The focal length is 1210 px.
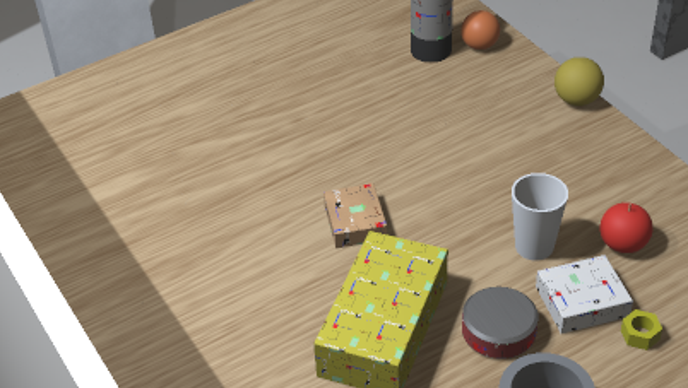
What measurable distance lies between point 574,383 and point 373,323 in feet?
0.736

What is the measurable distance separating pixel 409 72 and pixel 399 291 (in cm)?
47.9

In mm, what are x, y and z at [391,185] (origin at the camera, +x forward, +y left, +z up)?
(1581, -61, 11)

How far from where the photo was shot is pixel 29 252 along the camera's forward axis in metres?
0.796

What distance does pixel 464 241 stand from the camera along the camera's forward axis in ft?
4.927

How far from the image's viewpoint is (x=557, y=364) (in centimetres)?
130.0

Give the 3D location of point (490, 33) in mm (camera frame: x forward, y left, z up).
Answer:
(1744, -209, 230)

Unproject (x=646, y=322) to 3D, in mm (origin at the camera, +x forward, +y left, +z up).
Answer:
(1382, -343, -146)

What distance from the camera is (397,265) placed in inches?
54.93

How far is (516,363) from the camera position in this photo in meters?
1.301

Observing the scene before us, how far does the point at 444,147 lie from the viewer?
5.347 feet

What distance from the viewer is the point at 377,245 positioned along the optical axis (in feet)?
4.660

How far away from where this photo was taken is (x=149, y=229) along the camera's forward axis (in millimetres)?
1540

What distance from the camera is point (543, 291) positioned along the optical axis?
141.7cm

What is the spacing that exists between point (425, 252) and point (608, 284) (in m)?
0.214
